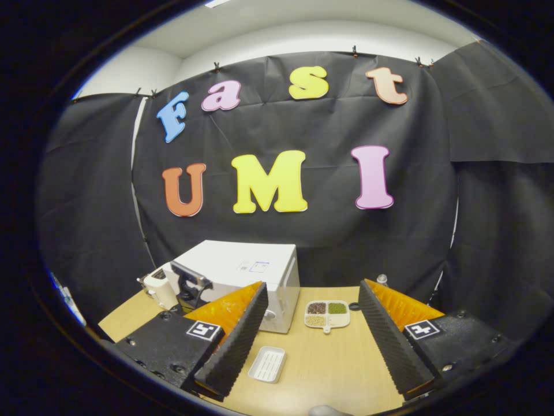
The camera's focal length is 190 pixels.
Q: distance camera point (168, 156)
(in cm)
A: 90.0 centimeters
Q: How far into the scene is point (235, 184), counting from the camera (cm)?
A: 85.4 centimeters
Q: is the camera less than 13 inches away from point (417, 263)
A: no
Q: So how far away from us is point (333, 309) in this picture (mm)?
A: 540 millimeters
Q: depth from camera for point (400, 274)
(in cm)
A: 70.3 centimeters
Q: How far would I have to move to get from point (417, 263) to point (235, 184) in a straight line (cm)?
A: 98.9 centimeters
